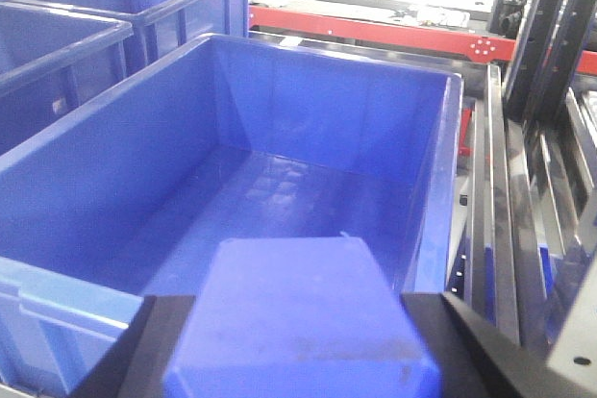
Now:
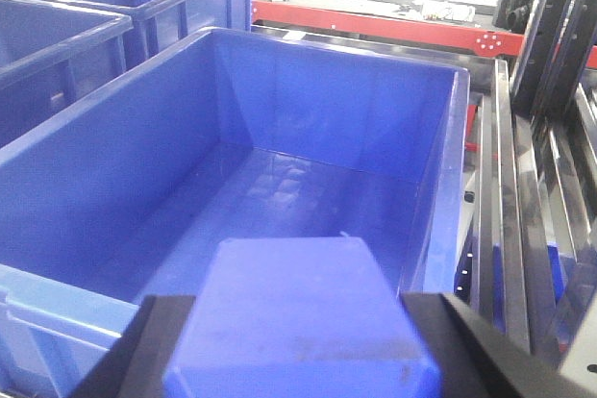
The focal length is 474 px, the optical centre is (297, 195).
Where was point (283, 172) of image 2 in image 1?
[280, 175]
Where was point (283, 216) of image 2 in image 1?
[280, 218]
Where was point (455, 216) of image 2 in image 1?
[447, 216]
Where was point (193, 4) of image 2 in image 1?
[192, 10]
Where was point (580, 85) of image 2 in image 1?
[570, 89]
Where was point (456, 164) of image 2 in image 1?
[447, 166]
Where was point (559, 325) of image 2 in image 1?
[547, 321]
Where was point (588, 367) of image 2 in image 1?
[574, 360]
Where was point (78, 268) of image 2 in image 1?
[81, 268]
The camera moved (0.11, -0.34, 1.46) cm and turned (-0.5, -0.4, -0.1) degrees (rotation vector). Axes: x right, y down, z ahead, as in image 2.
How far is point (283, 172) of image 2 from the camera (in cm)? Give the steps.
In image 1: (280, 175)
Lens distortion: small
With the camera's turn undone = (280, 175) rotated by (0.5, 0.4, 0.1) degrees = (283, 171)
Disparity in y = 171 − 172 = -1 px, too small to triangulate
Depth by eye ≈ 66.6 cm
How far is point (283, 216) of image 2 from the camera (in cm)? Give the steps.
In image 1: (280, 218)
Lens distortion: small
With the camera's turn undone = (280, 218) rotated by (0.5, 0.4, 0.1) degrees = (283, 214)
Disparity in y = 214 − 216 = -2 px, too small to triangulate
Depth by eye ≈ 59.1 cm
